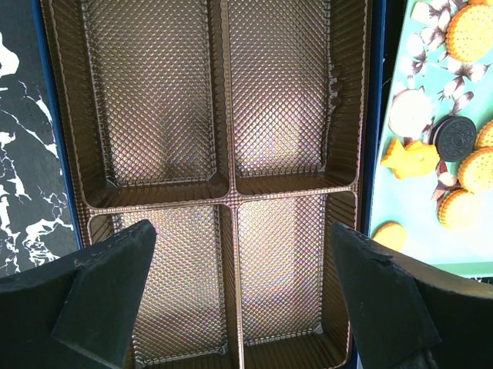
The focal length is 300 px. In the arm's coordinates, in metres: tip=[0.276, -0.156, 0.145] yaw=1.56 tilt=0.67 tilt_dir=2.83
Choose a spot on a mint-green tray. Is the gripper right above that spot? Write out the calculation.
Mint-green tray: at (463, 253)
Spot straight below the gripper: (221, 190)
Gap right in the picture ~ 0.303 m
Gap up in the picture ~ -0.104 m
Picture right, in the arm's axes = (cos(yaw), sin(yaw)) = (cos(1.56), sin(1.56)) = (0.011, 1.000)
Picture up, in the arm's axes = (-sin(yaw), cos(yaw)) = (-1.000, 0.011)
Move = gap right * picture right + gap up * picture up = 0.303 * (0.011, 1.000) + (-0.104) * (-1.000, 0.011) = (0.107, 0.302) m
Goal = tip + move = (0.276, -0.156) + (0.107, 0.302) = (0.383, 0.146) m
Length of the move = sqrt(0.107**2 + 0.302**2) = 0.320 m
Lined up (within 0.02 m)? 0.320 >= 0.02, so no
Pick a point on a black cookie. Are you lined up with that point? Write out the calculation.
Black cookie: at (454, 134)
Spot straight below the gripper: (221, 190)
Gap right in the picture ~ 0.238 m
Gap up in the picture ~ 0.041 m
Picture right, in the arm's axes = (cos(yaw), sin(yaw)) = (cos(1.56), sin(1.56)) = (0.011, 1.000)
Picture up, in the arm's axes = (-sin(yaw), cos(yaw)) = (-1.000, 0.011)
Move = gap right * picture right + gap up * picture up = 0.238 * (0.011, 1.000) + 0.041 * (-1.000, 0.011) = (-0.038, 0.238) m
Goal = tip + move = (0.276, -0.156) + (-0.038, 0.238) = (0.238, 0.082) m
Length of the move = sqrt((-0.038)**2 + 0.238**2) = 0.241 m
Lined up (within 0.02 m)? 0.241 >= 0.02, so no
